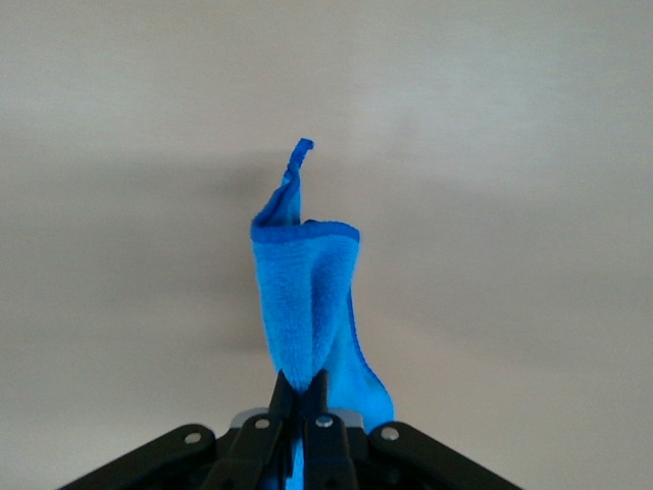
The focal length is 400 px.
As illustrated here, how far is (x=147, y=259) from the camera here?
1.270 ft

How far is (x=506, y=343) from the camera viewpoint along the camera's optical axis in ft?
1.251

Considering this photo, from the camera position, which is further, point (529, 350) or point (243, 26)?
point (529, 350)

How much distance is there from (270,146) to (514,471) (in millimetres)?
420

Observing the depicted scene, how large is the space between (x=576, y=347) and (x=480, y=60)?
11.02 inches

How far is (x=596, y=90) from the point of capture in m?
0.317

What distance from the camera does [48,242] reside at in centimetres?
39.0

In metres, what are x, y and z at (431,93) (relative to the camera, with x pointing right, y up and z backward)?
(0.085, 0.127, -0.327)

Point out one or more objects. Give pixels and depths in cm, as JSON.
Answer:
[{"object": "towel", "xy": [306, 301], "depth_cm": 14.6}]

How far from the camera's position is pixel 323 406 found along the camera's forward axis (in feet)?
0.426

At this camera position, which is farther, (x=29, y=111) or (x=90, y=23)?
(x=29, y=111)

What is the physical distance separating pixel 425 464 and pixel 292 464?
51mm

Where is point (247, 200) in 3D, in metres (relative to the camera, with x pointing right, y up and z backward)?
(-0.075, 0.042, -0.364)

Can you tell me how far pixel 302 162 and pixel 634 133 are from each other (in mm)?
276

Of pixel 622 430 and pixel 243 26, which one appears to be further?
pixel 622 430

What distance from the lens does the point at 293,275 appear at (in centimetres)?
14.2

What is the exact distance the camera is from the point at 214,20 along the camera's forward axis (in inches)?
12.80

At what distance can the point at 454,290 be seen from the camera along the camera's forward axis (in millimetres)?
372
